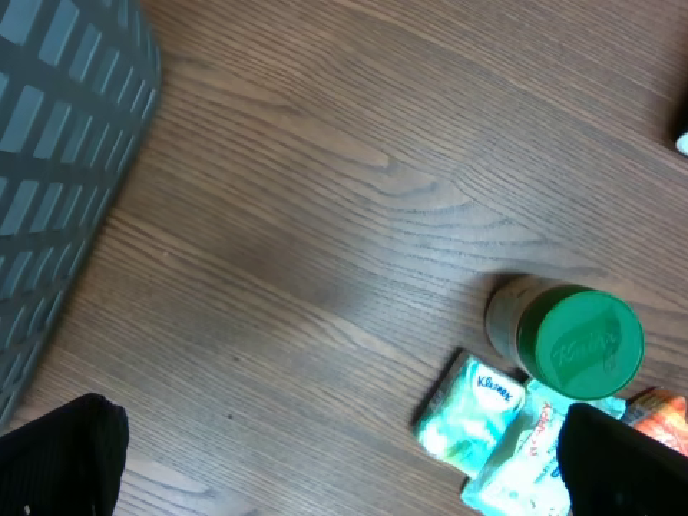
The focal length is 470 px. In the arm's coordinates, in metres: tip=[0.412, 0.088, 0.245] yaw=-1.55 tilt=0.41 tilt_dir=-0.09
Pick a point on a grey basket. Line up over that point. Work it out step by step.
Grey basket: pixel (17, 79)
Spot straight below the gripper: (318, 288)
Error right in the image ≈ -0.108 m
Error up in the image ≈ 0.092 m
Image right, in the arm's axes = (cos(yaw), sin(yaw)) = (cos(-1.55), sin(-1.55)) = (0.021, -1.000)
Image up, in the arm's axes = (-sin(yaw), cos(yaw)) = (1.000, 0.021)
Move = error right × image right + error up × image up = -0.108 × (0.021, -1.000) + 0.092 × (1.000, 0.021) = (0.090, 0.110) m
Target = tip + move = (0.412, 0.088) + (0.090, 0.110) = (0.502, 0.198) m
Distance to move = √(0.090² + 0.110²) = 0.142 m
Lined up before moving (within 0.02 m)? 0.142 ≥ 0.02, so no
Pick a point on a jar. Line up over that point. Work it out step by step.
Jar: pixel (562, 328)
Spot straight below the gripper: (318, 288)
Error right in the image ≈ 0.139 m
Error up in the image ≈ -0.013 m
Image right, in the arm's axes = (cos(yaw), sin(yaw)) = (cos(-1.55), sin(-1.55)) = (0.021, -1.000)
Image up, in the arm's axes = (-sin(yaw), cos(yaw)) = (1.000, 0.021)
Move = error right × image right + error up × image up = 0.139 × (0.021, -1.000) + (-0.013) × (1.000, 0.021) = (-0.010, -0.139) m
Target = tip + move = (0.412, 0.088) + (-0.010, -0.139) = (0.402, -0.051) m
Distance to move = √((-0.010)² + (-0.139)²) = 0.139 m
Lined up before moving (within 0.02 m)? 0.139 ≥ 0.02, so no
